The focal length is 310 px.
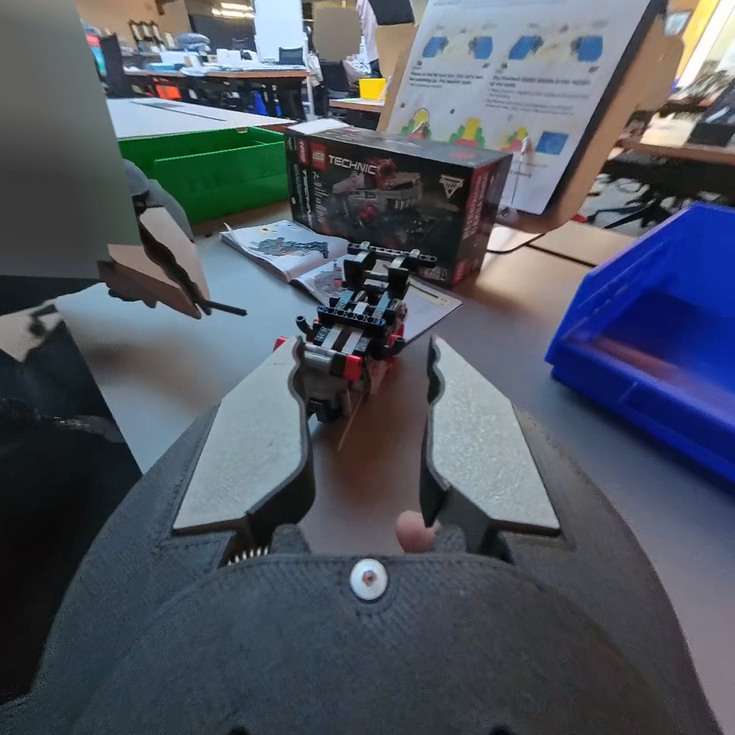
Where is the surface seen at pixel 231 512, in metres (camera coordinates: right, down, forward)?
(-0.028, 0.030, 0.063)

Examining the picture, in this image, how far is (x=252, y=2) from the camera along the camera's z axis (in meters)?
3.310

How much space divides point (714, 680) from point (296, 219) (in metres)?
0.668

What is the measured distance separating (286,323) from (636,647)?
1.143 feet

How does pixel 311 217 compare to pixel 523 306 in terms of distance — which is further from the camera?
pixel 311 217

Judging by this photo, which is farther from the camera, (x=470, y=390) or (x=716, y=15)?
(x=716, y=15)

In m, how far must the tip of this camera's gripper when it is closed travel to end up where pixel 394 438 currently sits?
0.121

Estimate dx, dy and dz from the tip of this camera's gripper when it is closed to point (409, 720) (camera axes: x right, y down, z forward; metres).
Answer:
(0.005, 0.057, -0.116)

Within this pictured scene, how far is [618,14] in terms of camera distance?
342mm

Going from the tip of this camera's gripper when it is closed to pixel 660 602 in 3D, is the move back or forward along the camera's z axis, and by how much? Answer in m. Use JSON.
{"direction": "back", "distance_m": 0.102}

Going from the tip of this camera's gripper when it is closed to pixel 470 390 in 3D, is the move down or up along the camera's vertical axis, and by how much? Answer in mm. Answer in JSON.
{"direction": "down", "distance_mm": 21}

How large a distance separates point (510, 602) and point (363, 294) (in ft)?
0.790

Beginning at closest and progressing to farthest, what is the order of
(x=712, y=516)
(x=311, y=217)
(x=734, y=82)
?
(x=712, y=516) → (x=311, y=217) → (x=734, y=82)

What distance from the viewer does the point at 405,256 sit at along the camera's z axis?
26.6cm

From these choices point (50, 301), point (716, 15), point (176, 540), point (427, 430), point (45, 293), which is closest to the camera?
point (176, 540)

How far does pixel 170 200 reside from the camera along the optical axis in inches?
10.55

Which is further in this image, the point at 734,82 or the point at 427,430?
the point at 734,82

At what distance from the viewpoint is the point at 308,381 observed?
0.201 meters

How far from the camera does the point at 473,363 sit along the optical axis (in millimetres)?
309

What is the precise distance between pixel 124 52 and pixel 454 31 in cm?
598.3

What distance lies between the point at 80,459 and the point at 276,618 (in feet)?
1.143

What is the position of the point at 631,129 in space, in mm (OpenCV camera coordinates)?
(1093, -985, 1276)

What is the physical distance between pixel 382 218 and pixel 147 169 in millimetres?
538

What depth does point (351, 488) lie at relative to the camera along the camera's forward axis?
218mm

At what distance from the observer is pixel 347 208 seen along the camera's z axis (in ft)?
1.483

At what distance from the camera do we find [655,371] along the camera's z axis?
302 mm

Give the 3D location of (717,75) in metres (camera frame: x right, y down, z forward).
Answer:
(3.232, -2.692, 2.844)
